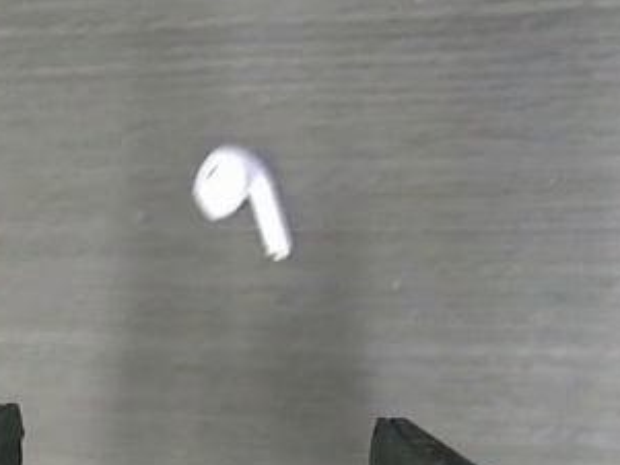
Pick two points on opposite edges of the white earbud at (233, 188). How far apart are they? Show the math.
Real span ≈ 2.6 cm
Edge pixels: (200, 167), (285, 221)
Span in the image = √((285 − 200)² + (221 − 167)²) = 101 px
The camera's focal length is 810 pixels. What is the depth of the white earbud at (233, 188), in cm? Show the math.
Distance from the camera = focal length × real span / span in the image = 810 × 2.6 / 101 = 20.9 cm
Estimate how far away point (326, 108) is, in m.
0.205
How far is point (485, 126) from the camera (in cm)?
19.9
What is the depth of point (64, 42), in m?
0.215
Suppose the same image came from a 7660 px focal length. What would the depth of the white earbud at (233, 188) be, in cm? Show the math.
Distance from the camera = focal length × real span / span in the image = 7660 × 2.6 / 101 = 197.2 cm
